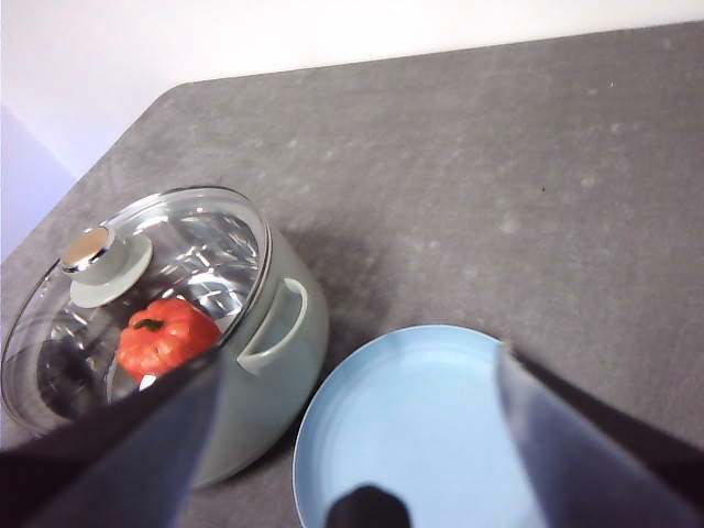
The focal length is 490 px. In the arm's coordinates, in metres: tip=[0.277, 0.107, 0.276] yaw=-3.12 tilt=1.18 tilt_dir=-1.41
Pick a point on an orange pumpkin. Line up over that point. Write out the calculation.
Orange pumpkin: at (165, 337)
Spot straight below the gripper: below the image
Error right in the image ≈ -0.212 m
Error up in the image ≈ 0.164 m
Image right, in the arm's axes = (cos(yaw), sin(yaw)) = (cos(-3.12), sin(-3.12)) = (-1.000, -0.022)
Image up, in the arm's axes = (-sin(yaw), cos(yaw)) = (0.022, -1.000)
Move = error right × image right + error up × image up = -0.212 × (-1.000, -0.022) + 0.164 × (0.022, -1.000) = (0.216, -0.159) m
New position = tip + move = (0.277, 0.107) + (0.216, -0.159) = (0.493, -0.052) m
Distance to move = √(0.216² + (-0.159)²) = 0.268 m
Already lined up (within 0.02 m)? 0.268 ≥ 0.02, so no
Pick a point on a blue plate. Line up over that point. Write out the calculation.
Blue plate: at (418, 428)
Spot straight below the gripper: below the image
Error right in the image ≈ -0.030 m
Error up in the image ≈ 0.107 m
Image right, in the arm's axes = (cos(yaw), sin(yaw)) = (cos(-3.12), sin(-3.12)) = (-1.000, -0.022)
Image up, in the arm's axes = (-sin(yaw), cos(yaw)) = (0.022, -1.000)
Move = error right × image right + error up × image up = -0.030 × (-1.000, -0.022) + 0.107 × (0.022, -1.000) = (0.032, -0.106) m
New position = tip + move = (0.277, 0.107) + (0.032, -0.106) = (0.309, 0.001) m
Distance to move = √(0.032² + (-0.106)²) = 0.111 m
Already lined up (within 0.02 m)? 0.111 ≥ 0.02, so no
